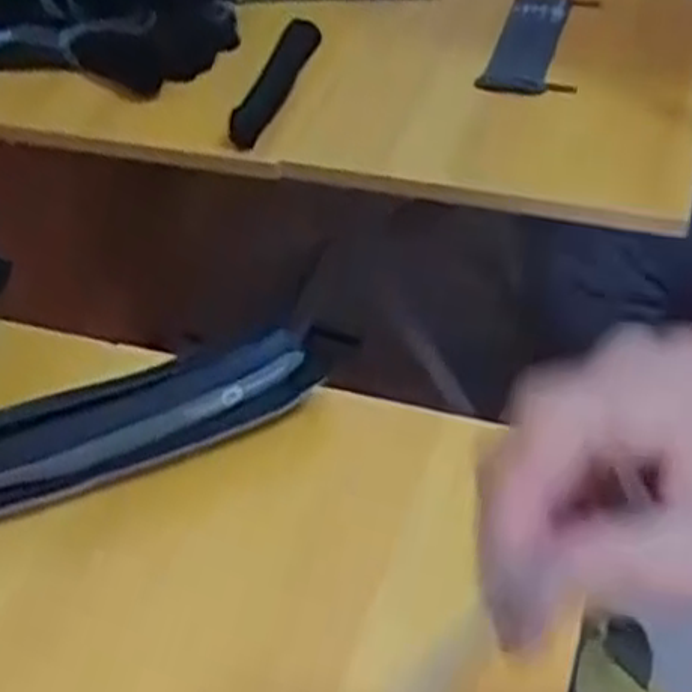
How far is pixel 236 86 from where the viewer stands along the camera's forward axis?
875mm

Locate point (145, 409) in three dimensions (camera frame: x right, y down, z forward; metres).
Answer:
(-0.101, 0.033, 0.530)

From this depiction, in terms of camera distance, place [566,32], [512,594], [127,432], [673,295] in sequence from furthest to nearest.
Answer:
[566,32] → [673,295] → [127,432] → [512,594]

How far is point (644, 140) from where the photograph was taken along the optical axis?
85.9 cm

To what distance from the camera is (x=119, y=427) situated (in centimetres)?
52.4

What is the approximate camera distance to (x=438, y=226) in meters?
0.87

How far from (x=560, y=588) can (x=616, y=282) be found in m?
0.67

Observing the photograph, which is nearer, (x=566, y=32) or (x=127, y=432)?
(x=127, y=432)

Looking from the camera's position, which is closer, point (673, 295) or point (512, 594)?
point (512, 594)

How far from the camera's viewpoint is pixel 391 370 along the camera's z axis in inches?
54.49

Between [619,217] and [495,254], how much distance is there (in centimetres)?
19.6

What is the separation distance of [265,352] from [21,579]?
16.6cm

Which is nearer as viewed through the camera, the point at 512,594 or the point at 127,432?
the point at 512,594

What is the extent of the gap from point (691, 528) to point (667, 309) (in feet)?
2.25

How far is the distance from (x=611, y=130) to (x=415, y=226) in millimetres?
182

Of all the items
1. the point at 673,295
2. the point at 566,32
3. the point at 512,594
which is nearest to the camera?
the point at 512,594

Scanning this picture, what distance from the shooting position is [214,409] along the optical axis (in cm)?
54.0

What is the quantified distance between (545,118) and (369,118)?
0.548 ft

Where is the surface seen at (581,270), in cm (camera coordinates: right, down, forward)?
(19.7, -6.3, 85.8)

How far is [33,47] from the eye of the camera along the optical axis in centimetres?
87.3

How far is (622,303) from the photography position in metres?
0.89

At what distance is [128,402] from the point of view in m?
0.53

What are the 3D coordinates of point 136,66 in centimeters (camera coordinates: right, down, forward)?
(-17.4, -23.2, 88.4)
